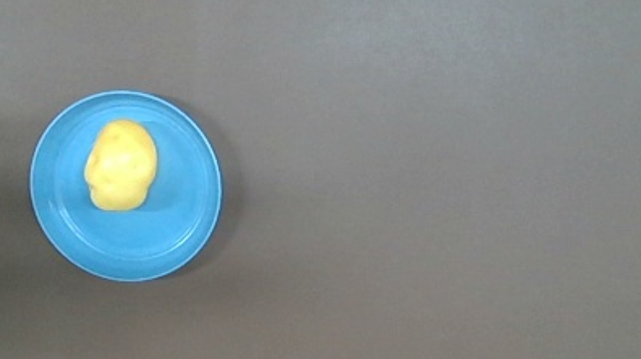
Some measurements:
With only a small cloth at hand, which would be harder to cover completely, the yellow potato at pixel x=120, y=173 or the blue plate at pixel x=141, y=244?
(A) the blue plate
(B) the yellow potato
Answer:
A
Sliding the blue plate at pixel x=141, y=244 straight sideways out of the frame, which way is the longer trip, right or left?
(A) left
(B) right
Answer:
B
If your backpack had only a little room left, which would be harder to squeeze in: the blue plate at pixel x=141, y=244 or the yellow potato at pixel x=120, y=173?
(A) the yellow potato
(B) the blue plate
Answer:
B
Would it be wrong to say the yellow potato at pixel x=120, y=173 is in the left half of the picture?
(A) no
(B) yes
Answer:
A
